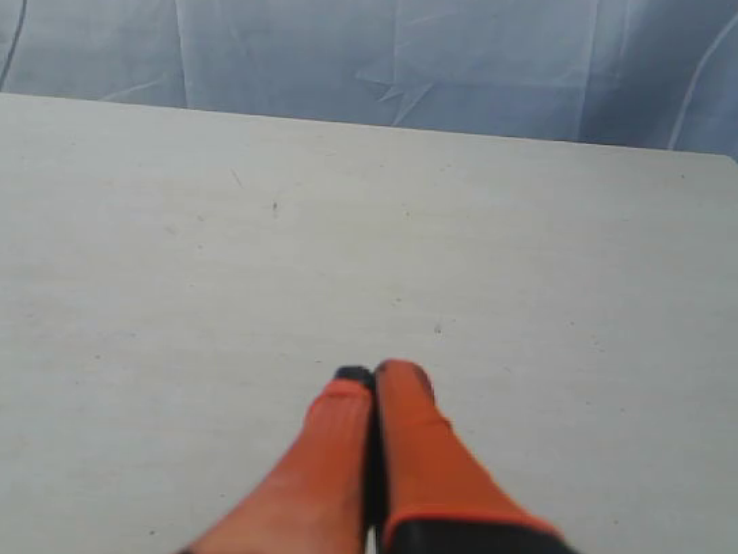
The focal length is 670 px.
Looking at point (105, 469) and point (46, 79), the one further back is point (46, 79).
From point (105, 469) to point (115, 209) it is 24.9 cm.
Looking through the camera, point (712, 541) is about 31.8 cm away.
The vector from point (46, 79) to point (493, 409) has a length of 73.8 cm.
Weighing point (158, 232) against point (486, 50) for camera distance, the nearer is point (158, 232).
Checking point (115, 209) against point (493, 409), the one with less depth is point (493, 409).
